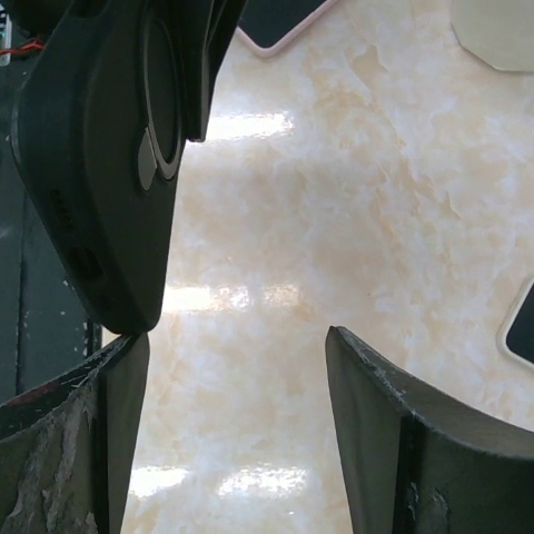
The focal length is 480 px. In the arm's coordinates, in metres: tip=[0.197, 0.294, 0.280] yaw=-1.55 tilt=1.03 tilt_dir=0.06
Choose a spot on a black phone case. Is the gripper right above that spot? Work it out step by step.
Black phone case: at (114, 100)
Going straight down, the gripper lands at: (261, 343)
Offset right in the image ≈ -0.026 m
Offset up in the image ≈ 0.055 m
Image right, in the arm's axes = (cos(yaw), sin(yaw)) = (cos(-1.55), sin(-1.55)) = (0.021, -1.000)
Image up, in the arm's axes = (-sin(yaw), cos(yaw)) = (1.000, 0.021)
Move = offset right × image right + offset up × image up = -0.026 × (0.021, -1.000) + 0.055 × (1.000, 0.021) = (0.054, 0.027) m
Target = tip + move = (0.197, 0.294) + (0.054, 0.027) = (0.251, 0.321) m
Distance to move = √(0.054² + 0.027²) = 0.060 m
Lined up (within 0.02 m)? 0.060 ≥ 0.02, so no
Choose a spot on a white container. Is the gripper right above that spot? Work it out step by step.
White container: at (520, 33)
Going straight down, the gripper lands at: (261, 343)
Offset right in the image ≈ 0.206 m
Offset up in the image ≈ 0.240 m
Image right, in the arm's axes = (cos(yaw), sin(yaw)) = (cos(-1.55), sin(-1.55)) = (0.021, -1.000)
Image up, in the arm's axes = (-sin(yaw), cos(yaw)) = (1.000, 0.021)
Move = offset right × image right + offset up × image up = 0.206 × (0.021, -1.000) + 0.240 × (1.000, 0.021) = (0.244, -0.201) m
Target = tip + move = (0.197, 0.294) + (0.244, -0.201) = (0.441, 0.093) m
Distance to move = √(0.244² + (-0.201)²) = 0.316 m
Lined up (within 0.02 m)? 0.316 ≥ 0.02, so no
